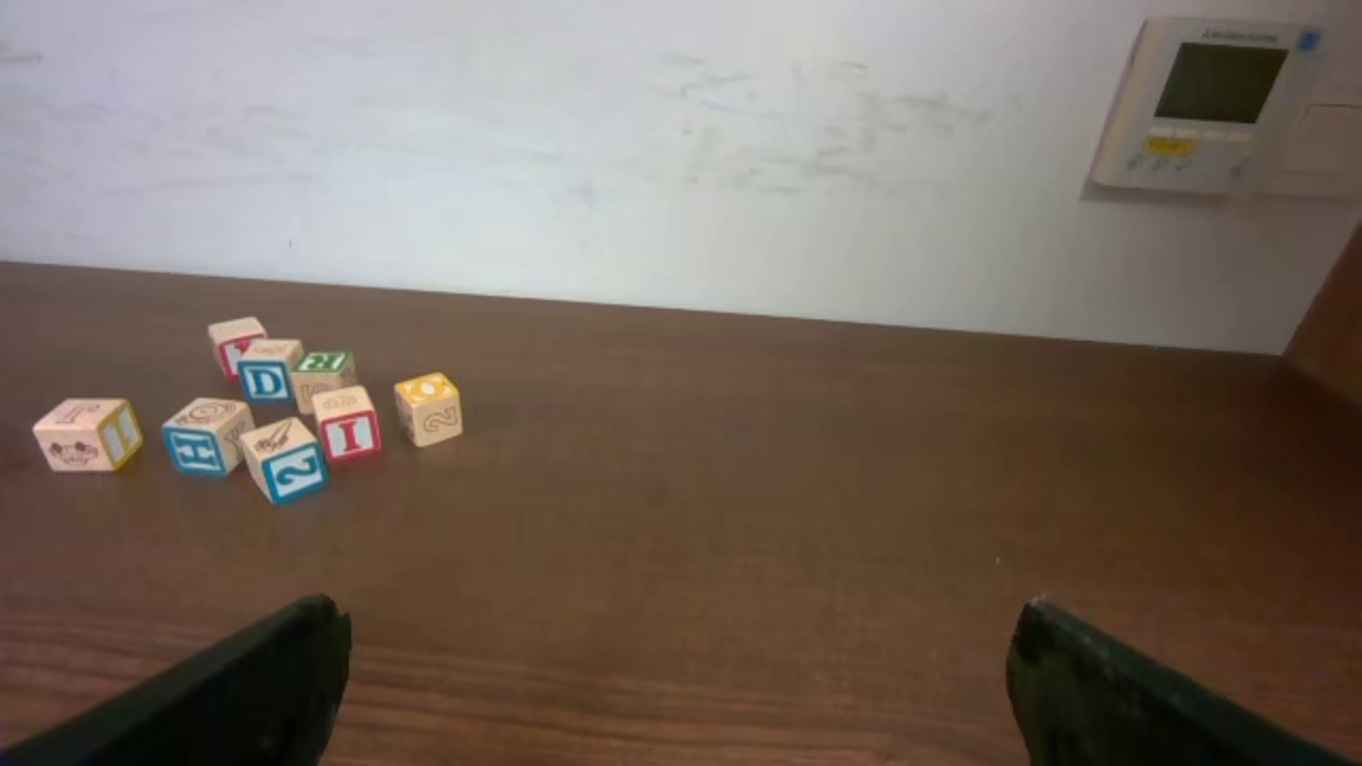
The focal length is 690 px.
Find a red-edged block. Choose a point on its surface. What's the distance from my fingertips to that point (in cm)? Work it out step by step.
Where the fingertips would meet: at (673, 634), depth ≈ 9.5 cm
Red-edged block: at (347, 418), depth ≈ 39.0 cm
Ahead = object depth − fingertip depth = 39.0 − 9.5 = 29.5 cm
Right of the fingertips ≈ -18.5 cm
Down from the fingertips ≈ -1.3 cm
Distance = √(ahead² + right² + down²) = √(29.5² + (-18.5)² + (-1.3)²) = 34.8 cm
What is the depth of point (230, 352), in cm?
46.0
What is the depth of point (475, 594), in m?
0.32
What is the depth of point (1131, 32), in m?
0.51
